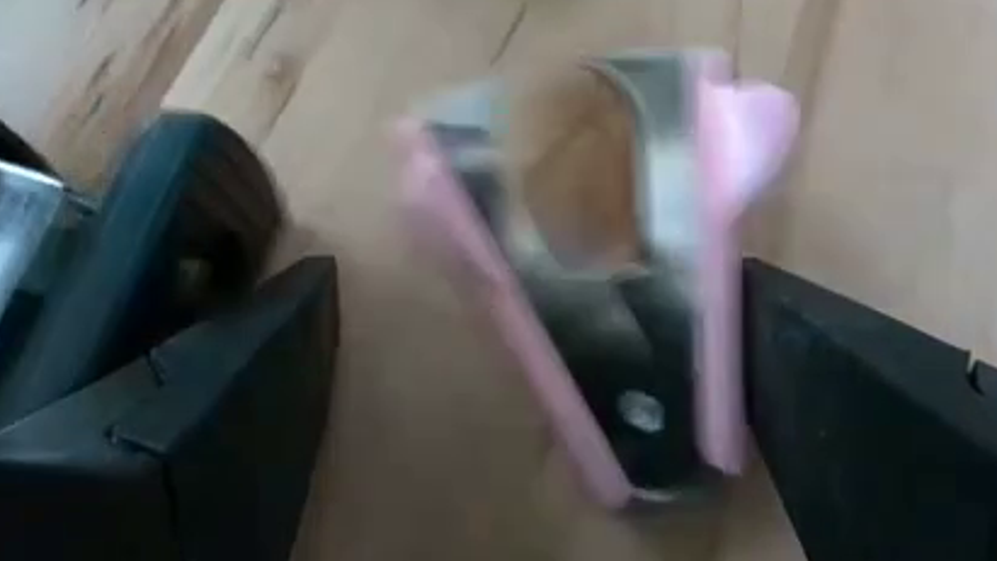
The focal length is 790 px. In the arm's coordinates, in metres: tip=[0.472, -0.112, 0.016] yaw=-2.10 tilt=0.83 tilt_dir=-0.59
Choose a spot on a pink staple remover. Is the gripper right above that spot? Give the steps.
Pink staple remover: pixel (612, 282)
Where the gripper would land: (529, 306)
Error right in the picture ≈ 0.009 m
Error up in the picture ≈ 0.001 m
Picture right, in the arm's axes = (cos(yaw), sin(yaw)) = (cos(-2.10), sin(-2.10)) = (-0.505, -0.863)
Picture up, in the arm's axes = (-sin(yaw), cos(yaw)) = (0.863, -0.505)
Move = error right * picture right + error up * picture up = 0.009 * (-0.505, -0.863) + 0.001 * (0.863, -0.505) = (-0.004, -0.008) m
Target = tip + move = (0.472, -0.112) + (-0.004, -0.008) = (0.468, -0.120) m
Distance to move = sqrt((-0.004)^2 + (-0.008)^2) = 0.009 m
Lined up (within 0.02 m)? 0.009 < 0.02, so yes
